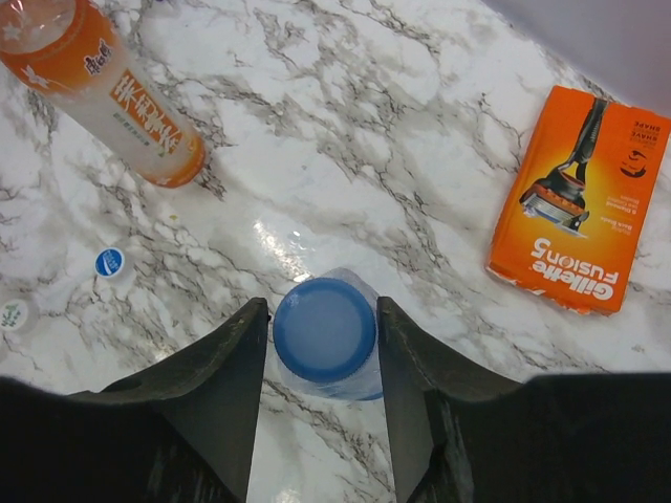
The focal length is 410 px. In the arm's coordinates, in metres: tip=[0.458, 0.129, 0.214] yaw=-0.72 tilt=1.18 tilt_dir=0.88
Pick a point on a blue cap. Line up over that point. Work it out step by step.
Blue cap: pixel (325, 320)
Spot straight below the gripper: (321, 308)
Gap right in the picture ≈ 0.004 m
Gap up in the picture ≈ -0.008 m
Picture right, in the arm's axes = (cos(yaw), sin(yaw)) = (cos(-0.72), sin(-0.72)) = (0.752, -0.659)
Picture up, in the arm's axes = (-sin(yaw), cos(yaw)) = (0.659, 0.752)
Move = gap right × picture right + gap up × picture up = 0.004 × (0.752, -0.659) + (-0.008) × (0.659, 0.752) = (-0.002, -0.009) m
Target = tip + move = (0.458, 0.129) + (-0.002, -0.009) = (0.456, 0.120) m
Distance to move = √((-0.002)² + (-0.009)²) = 0.009 m
Lined up to begin with (within 0.02 m)? 0.009 < 0.02, so yes
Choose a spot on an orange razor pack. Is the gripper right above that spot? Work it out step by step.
Orange razor pack: pixel (567, 233)
Spot straight below the gripper: (321, 308)
Gap right in the picture ≈ 0.175 m
Gap up in the picture ≈ 0.084 m
Picture right, in the arm's axes = (cos(yaw), sin(yaw)) = (cos(-0.72), sin(-0.72)) = (0.752, -0.659)
Picture up, in the arm's axes = (-sin(yaw), cos(yaw)) = (0.659, 0.752)
Move = gap right × picture right + gap up × picture up = 0.175 × (0.752, -0.659) + 0.084 × (0.659, 0.752) = (0.187, -0.052) m
Target = tip + move = (0.458, 0.129) + (0.187, -0.052) = (0.645, 0.077) m
Distance to move = √(0.187² + (-0.052)²) = 0.194 m
Lined up (within 0.02 m)? 0.194 ≥ 0.02, so no
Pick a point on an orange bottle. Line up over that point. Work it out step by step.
Orange bottle: pixel (61, 46)
Spot straight below the gripper: (321, 308)
Gap right in the picture ≈ -0.147 m
Gap up in the picture ≈ 0.153 m
Picture right, in the arm's axes = (cos(yaw), sin(yaw)) = (cos(-0.72), sin(-0.72)) = (0.752, -0.659)
Picture up, in the arm's axes = (-sin(yaw), cos(yaw)) = (0.659, 0.752)
Move = gap right × picture right + gap up × picture up = -0.147 × (0.752, -0.659) + 0.153 × (0.659, 0.752) = (-0.010, 0.212) m
Target = tip + move = (0.458, 0.129) + (-0.010, 0.212) = (0.448, 0.341) m
Distance to move = √((-0.010)² + 0.212²) = 0.212 m
Lined up to begin with (within 0.02 m)? 0.212 ≥ 0.02, so no
